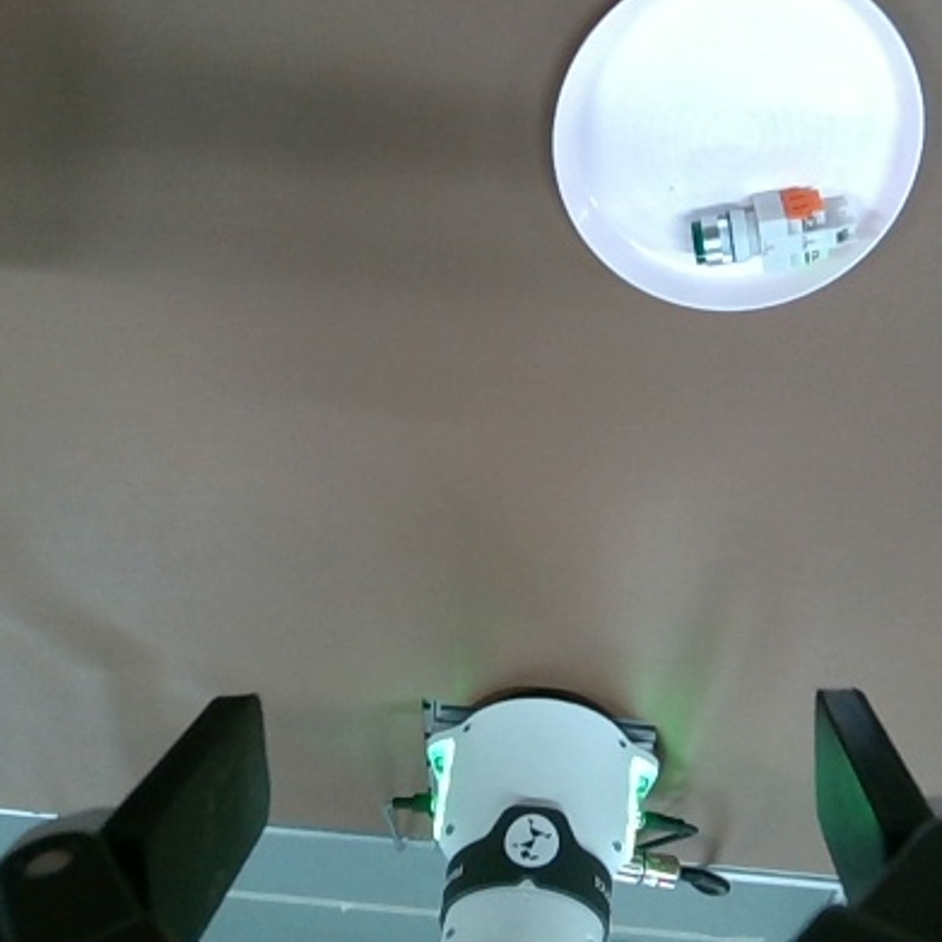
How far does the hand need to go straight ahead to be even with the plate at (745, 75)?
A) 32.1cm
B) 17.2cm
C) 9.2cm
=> A
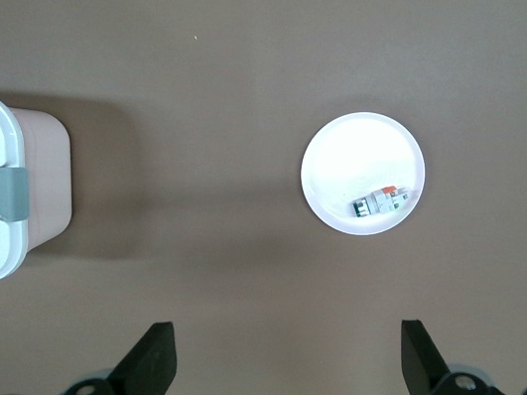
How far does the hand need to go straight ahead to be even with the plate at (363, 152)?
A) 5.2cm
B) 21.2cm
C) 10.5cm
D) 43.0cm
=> D
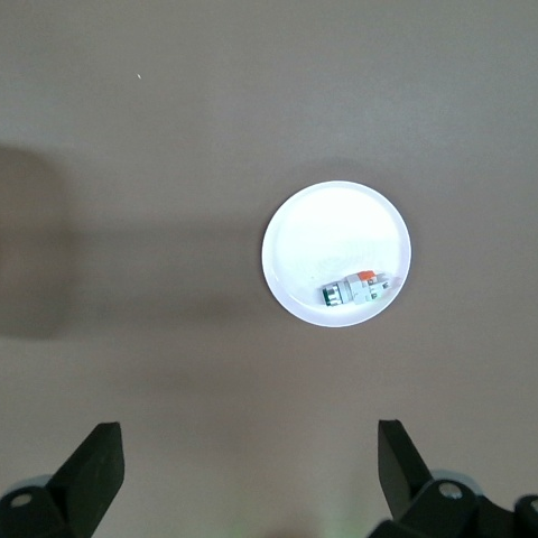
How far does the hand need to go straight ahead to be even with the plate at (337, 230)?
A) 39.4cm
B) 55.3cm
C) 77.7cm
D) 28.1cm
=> A
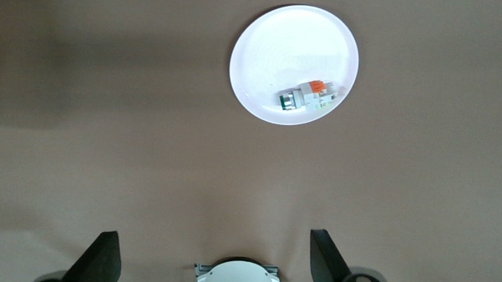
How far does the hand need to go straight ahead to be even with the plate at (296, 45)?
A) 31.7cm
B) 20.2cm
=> A
